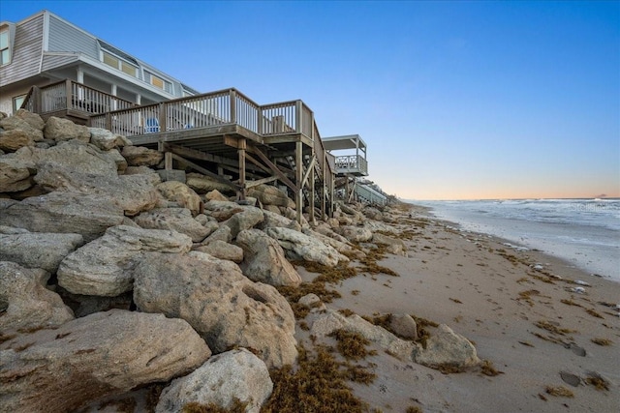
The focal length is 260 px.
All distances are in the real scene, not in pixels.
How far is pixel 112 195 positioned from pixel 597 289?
34.8ft

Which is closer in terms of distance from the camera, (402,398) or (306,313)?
(402,398)

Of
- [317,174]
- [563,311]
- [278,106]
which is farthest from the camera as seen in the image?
[317,174]

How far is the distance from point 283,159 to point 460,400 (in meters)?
12.0

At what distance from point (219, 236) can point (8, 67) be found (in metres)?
21.9

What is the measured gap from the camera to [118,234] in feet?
13.0

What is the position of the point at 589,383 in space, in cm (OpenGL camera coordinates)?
(308, -195, -286)

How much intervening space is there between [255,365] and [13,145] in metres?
8.40

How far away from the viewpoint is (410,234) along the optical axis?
40.8 ft

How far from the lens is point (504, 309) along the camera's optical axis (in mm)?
4621

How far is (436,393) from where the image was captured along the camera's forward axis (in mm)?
2643

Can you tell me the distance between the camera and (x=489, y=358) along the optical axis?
128 inches

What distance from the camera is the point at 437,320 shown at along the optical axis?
4.14m

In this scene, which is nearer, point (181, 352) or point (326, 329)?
point (181, 352)

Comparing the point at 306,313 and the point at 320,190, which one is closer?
the point at 306,313

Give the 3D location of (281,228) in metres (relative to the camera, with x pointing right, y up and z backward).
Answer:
(-0.73, -0.57, -6.60)

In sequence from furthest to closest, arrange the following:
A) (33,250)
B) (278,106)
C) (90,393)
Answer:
(278,106) → (33,250) → (90,393)

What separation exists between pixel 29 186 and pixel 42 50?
16.3m

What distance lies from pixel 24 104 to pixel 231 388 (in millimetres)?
16938

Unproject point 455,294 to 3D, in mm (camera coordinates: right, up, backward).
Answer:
(2916, -1763, -5195)

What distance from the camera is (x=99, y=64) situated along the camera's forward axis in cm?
1495

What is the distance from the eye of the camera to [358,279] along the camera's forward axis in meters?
5.64

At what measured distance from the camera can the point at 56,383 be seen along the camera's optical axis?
2010 mm
